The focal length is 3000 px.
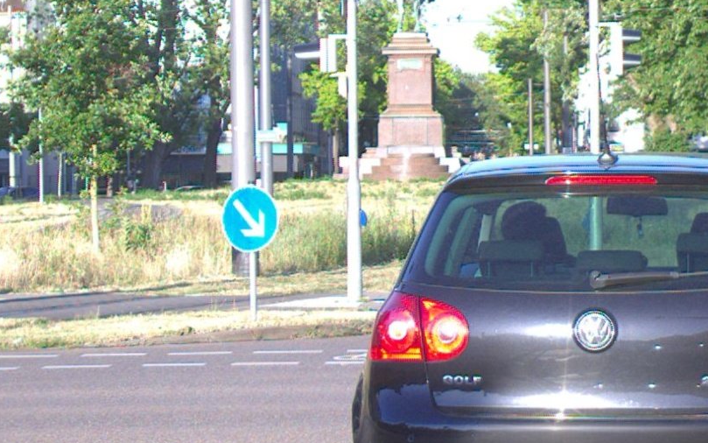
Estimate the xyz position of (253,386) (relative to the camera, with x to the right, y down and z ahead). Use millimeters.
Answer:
(-654, 1064, 19531)

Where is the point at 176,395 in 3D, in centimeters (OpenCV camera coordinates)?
(-110, 107, 1868)

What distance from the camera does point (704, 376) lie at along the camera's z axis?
9.22 m

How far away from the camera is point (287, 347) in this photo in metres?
24.2

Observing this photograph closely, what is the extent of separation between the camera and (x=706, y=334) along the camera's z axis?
9283 millimetres

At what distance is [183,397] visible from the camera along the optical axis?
1847 centimetres

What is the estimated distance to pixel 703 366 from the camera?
922 cm

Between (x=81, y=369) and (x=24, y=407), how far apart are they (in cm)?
376

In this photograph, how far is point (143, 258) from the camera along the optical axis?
41.4 meters

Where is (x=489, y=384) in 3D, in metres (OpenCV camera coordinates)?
(0.42, 0.51, 9.39)

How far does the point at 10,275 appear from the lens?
37022 mm

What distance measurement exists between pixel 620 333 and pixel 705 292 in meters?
0.29

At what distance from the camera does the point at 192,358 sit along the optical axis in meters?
23.0

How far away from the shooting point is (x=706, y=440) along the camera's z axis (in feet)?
30.3
